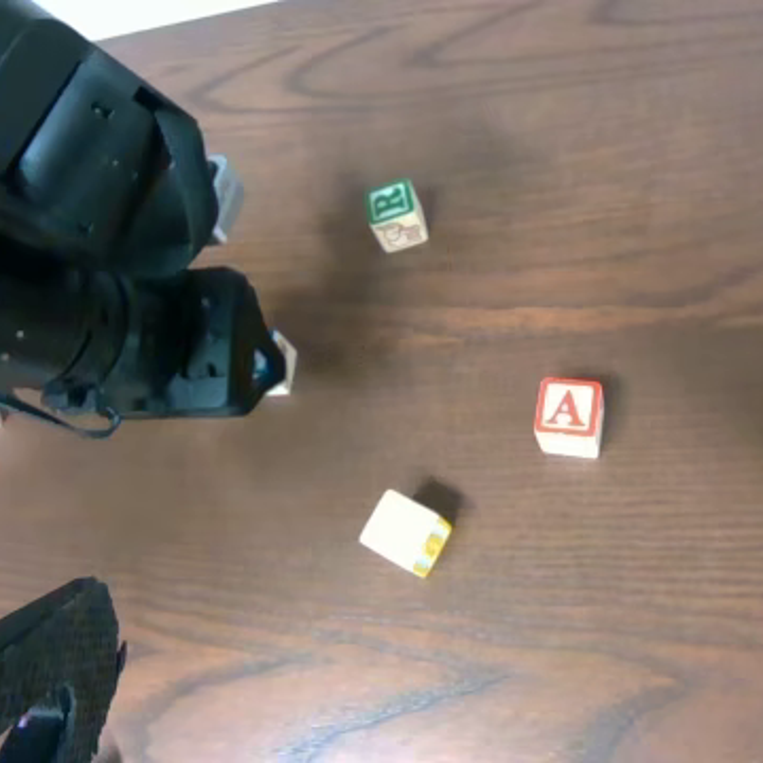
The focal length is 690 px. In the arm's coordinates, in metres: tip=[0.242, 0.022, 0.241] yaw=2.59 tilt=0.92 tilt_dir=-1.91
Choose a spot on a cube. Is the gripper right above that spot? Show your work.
Cube: pixel (566, 424)
Going straight down, the gripper lands at: (590, 692)
Offset right in the image ≈ 0.001 m
Offset up in the image ≈ 0.119 m
Image right, in the arm's axes = (cos(yaw), sin(yaw)) = (cos(2.59), sin(2.59)) = (-0.852, 0.524)
Image up, in the arm's axes = (-sin(yaw), cos(yaw)) = (-0.524, -0.852)
Move = offset right · image right + offset up · image up = 0.001 · (-0.852, 0.524) + 0.119 · (-0.524, -0.852) = (-0.063, -0.101) m
Goal = tip + move = (0.242, 0.022) + (-0.063, -0.101) = (0.179, -0.079) m
Length of the move = √((-0.063)² + (-0.101)²) = 0.119 m
Lined up (within 0.02 m)? 0.119 ≥ 0.02, so no
